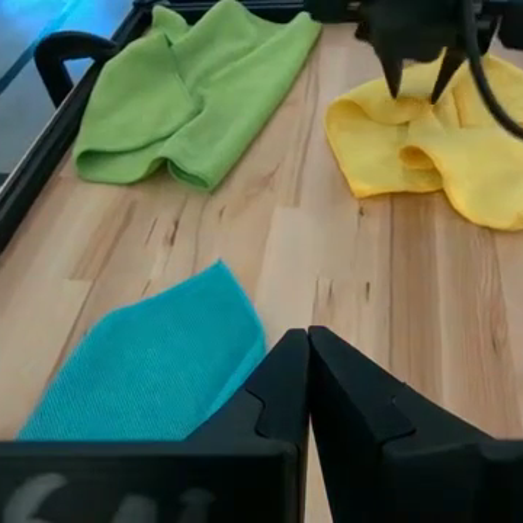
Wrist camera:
Input: From the viewpoint of someone looking out from the camera, is the yellow towel at pixel column 413, row 146 on their right or left?
Output: right
Input: Which side border of the image, right or left, has less space between it and the teal towel at pixel column 167, row 355?
Output: left
